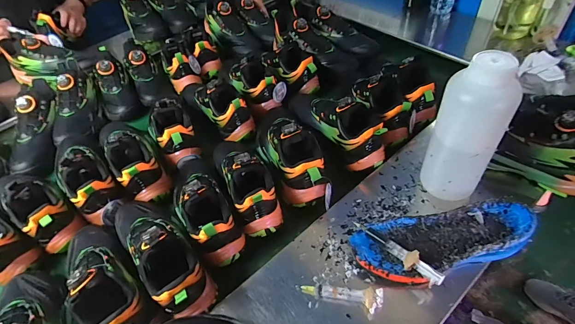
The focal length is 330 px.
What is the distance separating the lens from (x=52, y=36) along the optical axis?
100.7cm

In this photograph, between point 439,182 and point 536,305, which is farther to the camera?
point 536,305

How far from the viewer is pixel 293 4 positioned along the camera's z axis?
949mm

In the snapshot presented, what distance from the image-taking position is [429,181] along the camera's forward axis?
0.58 m

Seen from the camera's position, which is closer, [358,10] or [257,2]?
[257,2]

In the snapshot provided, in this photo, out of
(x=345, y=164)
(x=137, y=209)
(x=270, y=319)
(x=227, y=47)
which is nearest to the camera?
(x=270, y=319)

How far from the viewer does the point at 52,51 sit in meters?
0.94

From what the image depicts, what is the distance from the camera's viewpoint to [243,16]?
3.428ft

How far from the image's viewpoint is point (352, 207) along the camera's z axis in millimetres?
595

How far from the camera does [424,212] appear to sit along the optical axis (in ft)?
1.88

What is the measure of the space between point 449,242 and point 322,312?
21.7cm

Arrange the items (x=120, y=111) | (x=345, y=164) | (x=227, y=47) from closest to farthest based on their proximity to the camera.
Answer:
(x=345, y=164) → (x=120, y=111) → (x=227, y=47)

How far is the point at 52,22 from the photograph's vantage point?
1.00 m

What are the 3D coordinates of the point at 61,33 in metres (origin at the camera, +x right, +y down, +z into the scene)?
(-0.718, -0.405, 1.049)

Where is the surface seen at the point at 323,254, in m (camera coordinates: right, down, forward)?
(0.059, 0.149, 0.538)

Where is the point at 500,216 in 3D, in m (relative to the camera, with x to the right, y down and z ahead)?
(0.331, 0.085, 0.516)

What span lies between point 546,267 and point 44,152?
5.188ft

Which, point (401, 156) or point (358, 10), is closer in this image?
point (401, 156)

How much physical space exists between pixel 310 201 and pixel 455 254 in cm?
24.4

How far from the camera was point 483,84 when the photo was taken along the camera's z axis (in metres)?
0.42

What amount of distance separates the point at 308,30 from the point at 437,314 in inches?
28.79

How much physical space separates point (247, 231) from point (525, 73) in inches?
30.33

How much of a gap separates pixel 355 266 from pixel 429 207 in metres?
0.18
